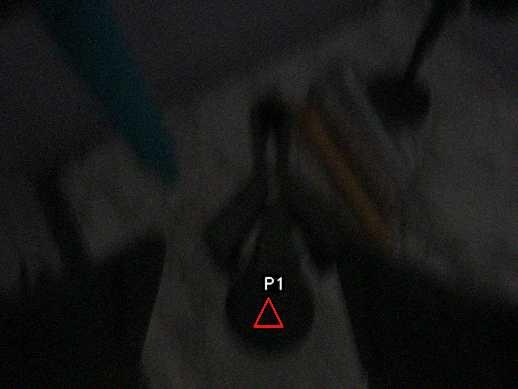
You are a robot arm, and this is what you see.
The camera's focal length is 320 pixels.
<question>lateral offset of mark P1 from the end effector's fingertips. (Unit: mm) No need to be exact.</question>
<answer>right by 16mm</answer>
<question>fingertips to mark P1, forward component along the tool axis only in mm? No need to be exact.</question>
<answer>56mm</answer>
